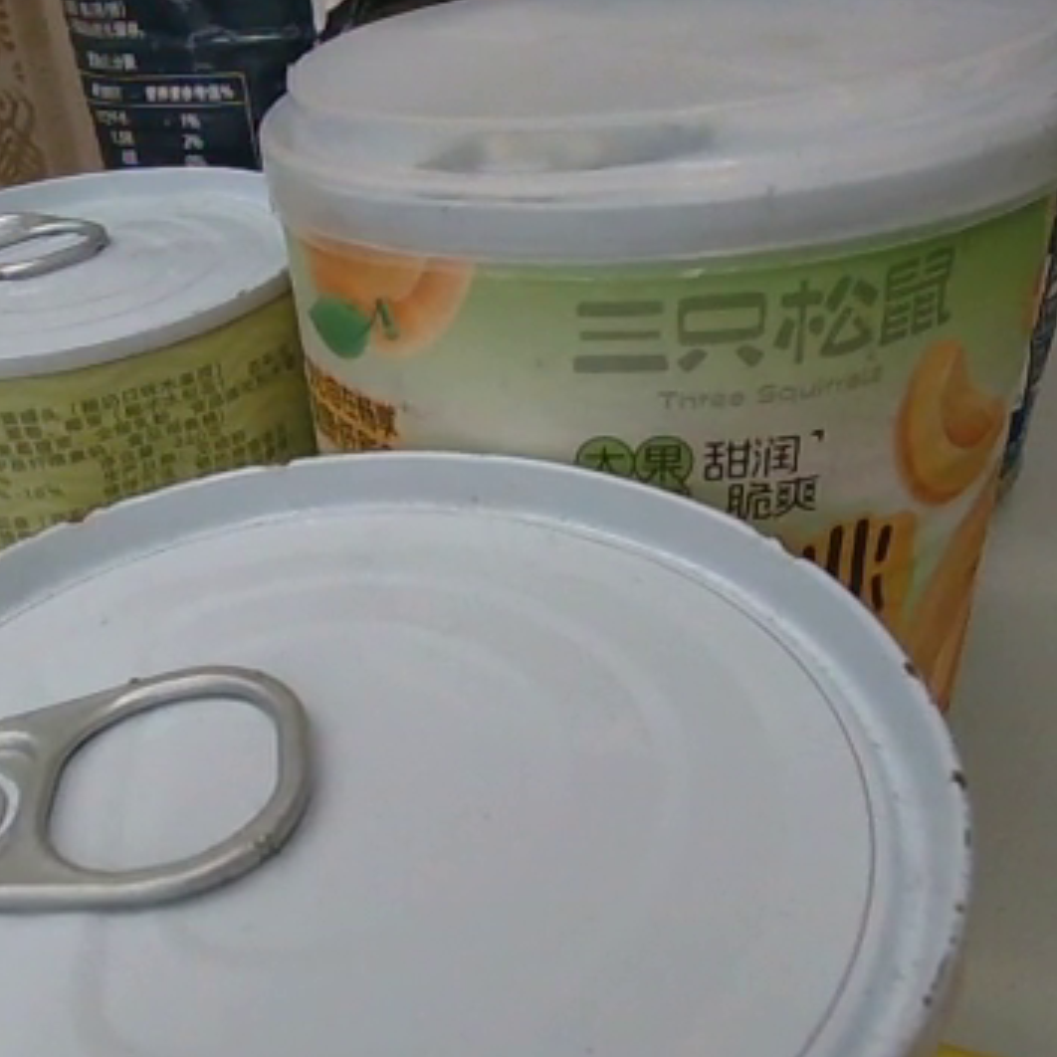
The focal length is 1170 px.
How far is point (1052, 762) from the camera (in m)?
0.147
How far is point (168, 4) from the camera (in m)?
0.181
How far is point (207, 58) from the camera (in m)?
0.184
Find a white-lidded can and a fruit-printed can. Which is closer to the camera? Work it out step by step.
White-lidded can: at (521, 1049), depth ≈ 5.3 cm
Fruit-printed can: at (718, 261), depth ≈ 8.3 cm
Compare the depths: 5.3 < 8.3
Closer: white-lidded can
